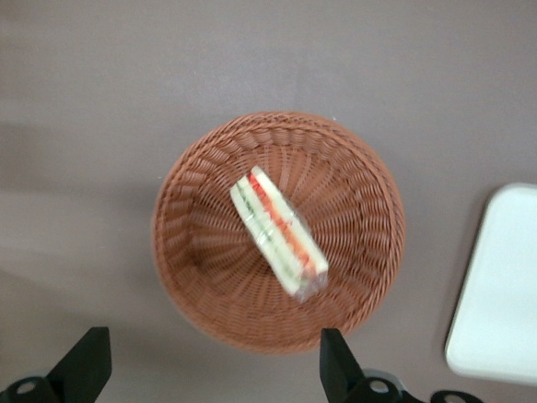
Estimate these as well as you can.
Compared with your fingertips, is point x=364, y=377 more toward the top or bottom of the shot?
Bottom.
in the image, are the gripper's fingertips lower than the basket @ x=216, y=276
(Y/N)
Y.
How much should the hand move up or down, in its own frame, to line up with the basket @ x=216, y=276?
Down 7.4 cm.
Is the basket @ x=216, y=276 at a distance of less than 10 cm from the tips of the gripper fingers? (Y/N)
N.
